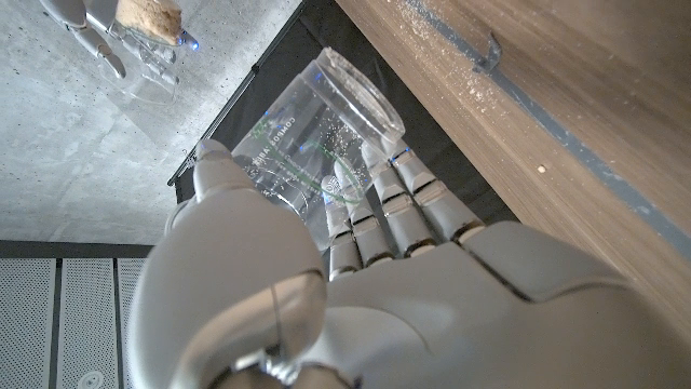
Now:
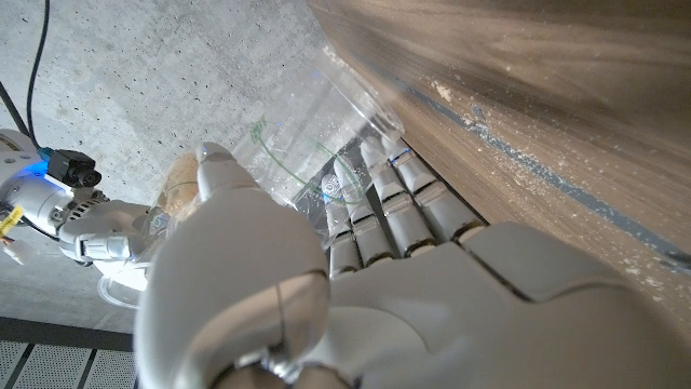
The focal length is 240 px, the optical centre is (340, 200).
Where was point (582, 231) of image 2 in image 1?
[449, 67]
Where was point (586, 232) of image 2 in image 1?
[451, 67]
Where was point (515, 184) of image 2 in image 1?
[414, 34]
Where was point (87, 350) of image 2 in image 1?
[51, 260]
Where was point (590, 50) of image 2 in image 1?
out of view
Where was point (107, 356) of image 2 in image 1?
[75, 263]
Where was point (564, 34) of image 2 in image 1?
out of view
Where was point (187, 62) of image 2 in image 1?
out of view
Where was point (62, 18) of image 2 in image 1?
out of view
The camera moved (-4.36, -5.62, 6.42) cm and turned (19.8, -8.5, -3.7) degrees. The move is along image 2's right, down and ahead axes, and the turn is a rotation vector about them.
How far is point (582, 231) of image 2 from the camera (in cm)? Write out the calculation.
Match in image 1: (449, 67)
Lens distortion: small, but non-square pixels can throw off triangulation
Estimated depth ≈ 20.9 cm
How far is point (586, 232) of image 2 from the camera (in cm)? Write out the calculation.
Match in image 1: (451, 67)
Lens distortion: small, but non-square pixels can throw off triangulation
Estimated depth ≈ 20.4 cm
